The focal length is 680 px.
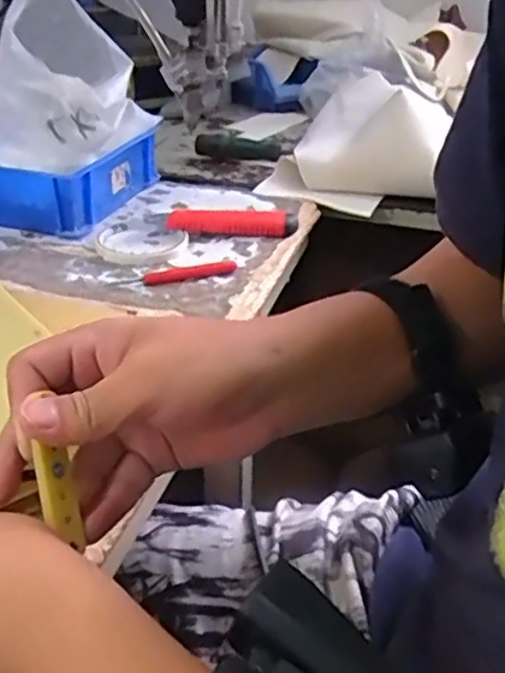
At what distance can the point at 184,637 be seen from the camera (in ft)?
1.488

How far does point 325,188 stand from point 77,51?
304 mm

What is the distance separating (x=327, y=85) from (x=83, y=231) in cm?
57.1

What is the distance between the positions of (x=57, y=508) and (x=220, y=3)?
0.474 metres

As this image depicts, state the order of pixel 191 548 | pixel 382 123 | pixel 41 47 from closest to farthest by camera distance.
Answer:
pixel 191 548
pixel 41 47
pixel 382 123

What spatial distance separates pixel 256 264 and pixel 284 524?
0.224 meters

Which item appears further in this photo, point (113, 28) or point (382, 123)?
point (113, 28)

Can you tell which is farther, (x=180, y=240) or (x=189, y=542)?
(x=180, y=240)

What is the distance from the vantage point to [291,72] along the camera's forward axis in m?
1.137

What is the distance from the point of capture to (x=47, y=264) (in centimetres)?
59.4

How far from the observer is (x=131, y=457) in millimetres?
313

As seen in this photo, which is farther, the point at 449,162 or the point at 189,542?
the point at 189,542

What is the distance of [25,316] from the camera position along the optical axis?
17.72 inches

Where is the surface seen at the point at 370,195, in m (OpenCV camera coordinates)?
(0.132, -0.158, 0.754)

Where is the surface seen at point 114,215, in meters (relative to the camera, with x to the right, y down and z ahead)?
(-0.139, -0.122, 0.680)

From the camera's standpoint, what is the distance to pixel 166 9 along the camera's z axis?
1082mm

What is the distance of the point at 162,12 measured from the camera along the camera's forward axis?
108.4cm

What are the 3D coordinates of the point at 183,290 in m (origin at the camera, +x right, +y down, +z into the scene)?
(-0.057, -0.038, 0.558)

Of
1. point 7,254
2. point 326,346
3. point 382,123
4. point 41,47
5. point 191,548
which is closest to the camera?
point 326,346

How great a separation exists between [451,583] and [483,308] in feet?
0.451

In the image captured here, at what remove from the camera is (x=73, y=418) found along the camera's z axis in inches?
10.83

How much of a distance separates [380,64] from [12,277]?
2.356ft

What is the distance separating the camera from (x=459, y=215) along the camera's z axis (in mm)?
371
